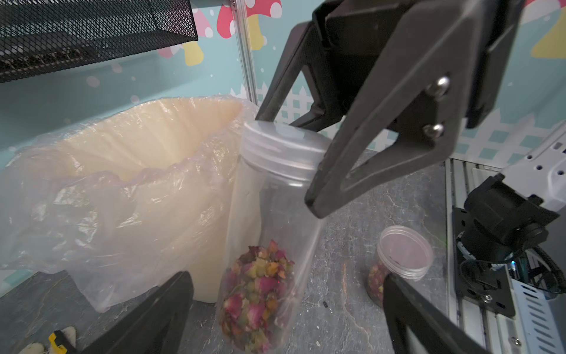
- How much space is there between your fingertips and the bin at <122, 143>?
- 33.2 cm.
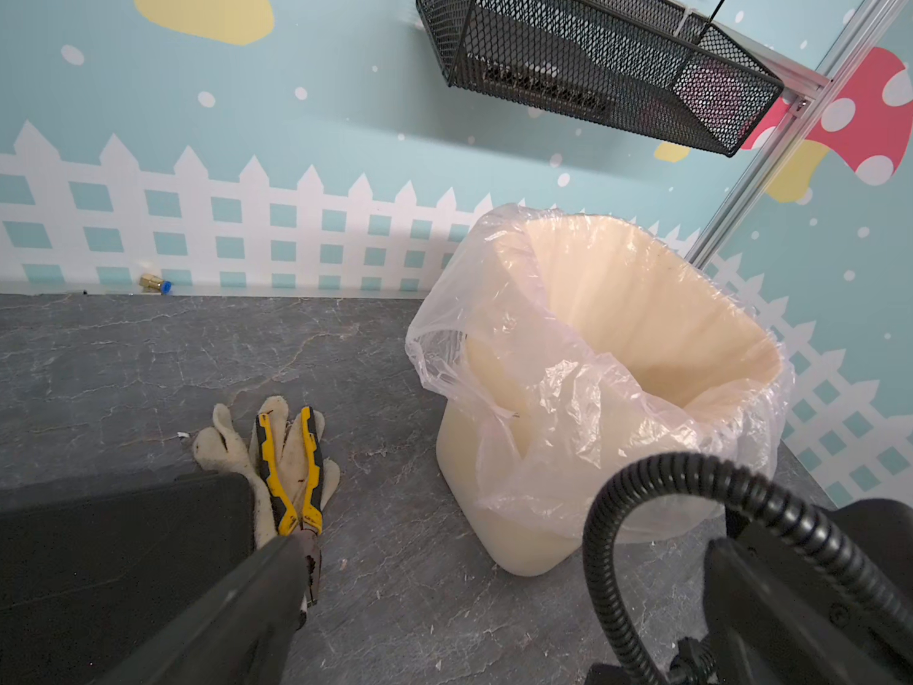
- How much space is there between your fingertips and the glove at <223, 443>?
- 38.0 cm.
